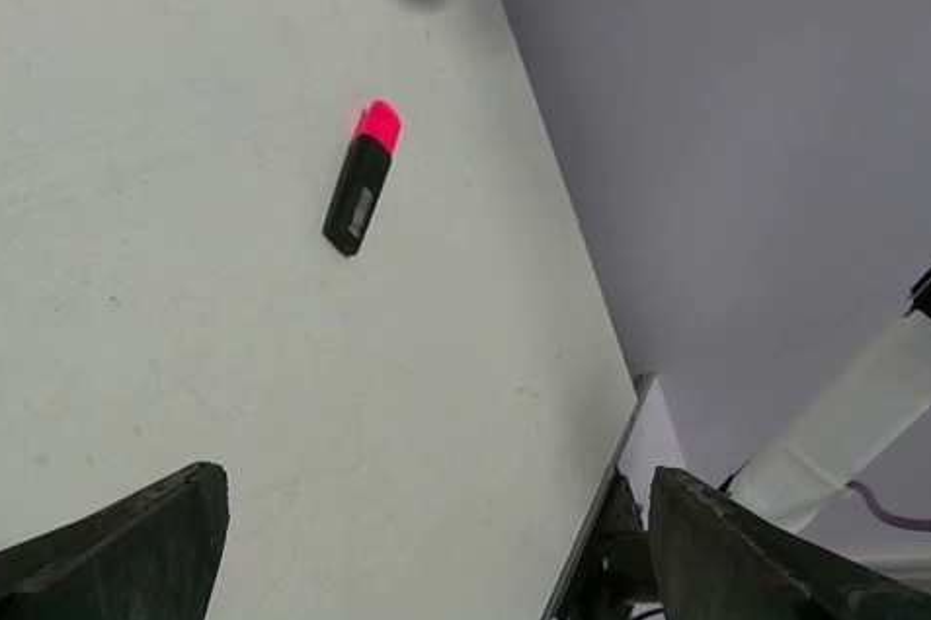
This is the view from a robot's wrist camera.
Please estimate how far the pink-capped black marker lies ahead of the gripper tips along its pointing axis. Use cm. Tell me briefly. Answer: 31.0 cm ahead.
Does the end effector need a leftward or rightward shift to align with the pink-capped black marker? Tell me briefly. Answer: I'm going with left.
